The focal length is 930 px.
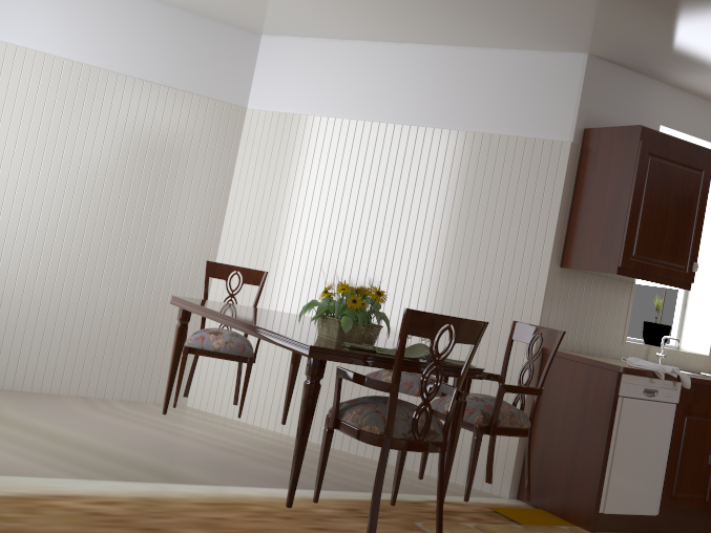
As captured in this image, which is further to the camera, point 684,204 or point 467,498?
point 684,204

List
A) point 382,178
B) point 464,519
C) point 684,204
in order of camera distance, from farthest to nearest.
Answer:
point 382,178 → point 684,204 → point 464,519

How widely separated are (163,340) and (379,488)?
3155 millimetres

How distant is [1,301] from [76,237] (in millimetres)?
544

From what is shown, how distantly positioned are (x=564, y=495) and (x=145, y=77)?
3470mm

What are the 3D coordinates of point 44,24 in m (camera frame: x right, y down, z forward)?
(-1.80, -1.41, 5.47)

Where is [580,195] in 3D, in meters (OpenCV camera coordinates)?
(1.22, -0.38, 4.95)

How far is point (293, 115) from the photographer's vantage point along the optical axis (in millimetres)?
5883

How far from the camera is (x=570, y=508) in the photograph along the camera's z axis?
462 centimetres

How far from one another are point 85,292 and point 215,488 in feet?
6.65

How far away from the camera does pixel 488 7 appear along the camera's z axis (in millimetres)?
4543

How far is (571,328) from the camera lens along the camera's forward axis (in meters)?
5.08

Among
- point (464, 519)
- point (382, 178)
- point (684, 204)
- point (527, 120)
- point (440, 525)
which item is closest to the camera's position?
point (440, 525)

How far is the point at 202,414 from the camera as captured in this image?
5.84 meters

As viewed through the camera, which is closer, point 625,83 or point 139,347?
point 625,83

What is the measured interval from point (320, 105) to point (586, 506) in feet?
9.39

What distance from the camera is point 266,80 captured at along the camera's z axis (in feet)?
19.8

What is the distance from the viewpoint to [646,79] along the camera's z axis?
5205 mm

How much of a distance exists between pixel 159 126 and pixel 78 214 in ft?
2.38

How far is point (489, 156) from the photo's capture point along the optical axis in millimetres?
5201

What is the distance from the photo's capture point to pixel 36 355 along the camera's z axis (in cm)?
560

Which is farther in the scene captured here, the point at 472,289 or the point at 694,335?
the point at 694,335

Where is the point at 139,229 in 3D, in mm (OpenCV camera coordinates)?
(-1326, -233, 5815)
